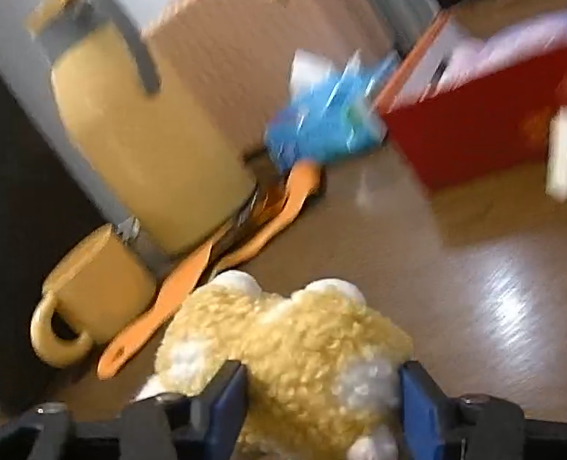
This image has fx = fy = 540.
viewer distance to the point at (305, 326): 14 cm.
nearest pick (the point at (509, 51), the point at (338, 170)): The point at (509, 51).
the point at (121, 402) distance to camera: 39 cm.
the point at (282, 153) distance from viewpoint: 57 cm.
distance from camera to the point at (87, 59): 52 cm.
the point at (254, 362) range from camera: 14 cm.
